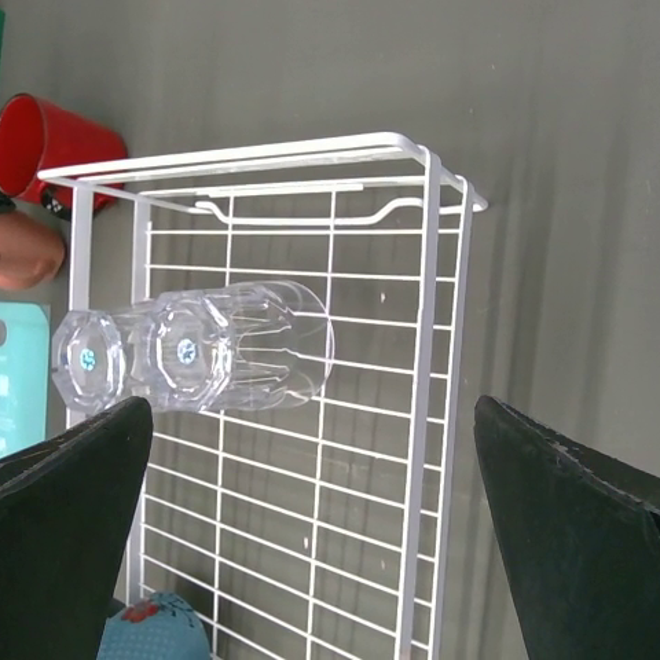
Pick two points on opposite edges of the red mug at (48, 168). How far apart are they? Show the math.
Physical size: about 8.4 cm
Edge pixels: (33, 202), (73, 113)
Apparent size = sqrt((73 - 33)^2 + (202 - 113)^2) = 98 px
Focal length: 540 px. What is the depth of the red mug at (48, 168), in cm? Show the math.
Depth = focal length * physical size / apparent size = 540 * 8.4 / 98 = 46.3 cm
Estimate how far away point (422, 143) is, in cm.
34.9
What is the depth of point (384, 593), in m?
0.355
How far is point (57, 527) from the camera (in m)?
0.095
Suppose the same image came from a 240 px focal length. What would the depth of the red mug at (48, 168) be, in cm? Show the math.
Depth = focal length * physical size / apparent size = 240 * 8.4 / 98 = 20.6 cm
